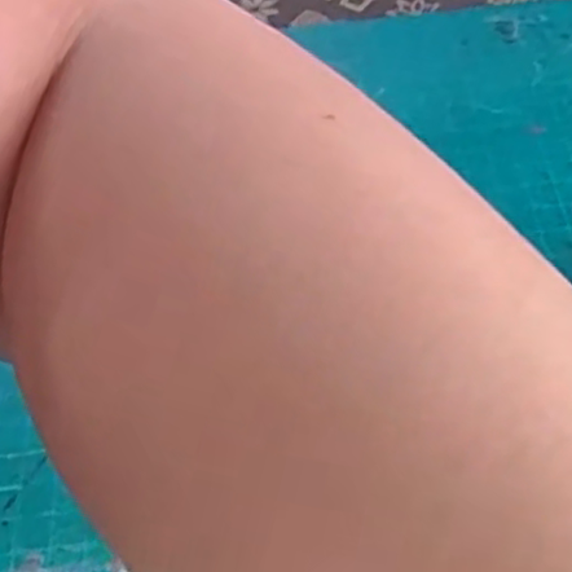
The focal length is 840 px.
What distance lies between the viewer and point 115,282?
0.145m

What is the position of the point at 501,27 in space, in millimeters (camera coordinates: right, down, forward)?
(89, -106, 343)

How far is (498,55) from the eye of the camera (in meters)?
0.337

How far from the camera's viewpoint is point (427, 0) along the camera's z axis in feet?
1.204

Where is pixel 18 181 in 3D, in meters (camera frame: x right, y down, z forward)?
(-0.043, -0.017, 0.137)

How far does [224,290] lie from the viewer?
0.143 meters

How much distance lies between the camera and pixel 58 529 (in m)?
0.233

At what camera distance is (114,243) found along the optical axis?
143 millimetres

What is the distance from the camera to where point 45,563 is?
228 millimetres

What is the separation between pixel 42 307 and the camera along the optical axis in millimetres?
144

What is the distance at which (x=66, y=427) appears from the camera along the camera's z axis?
14.4 centimetres
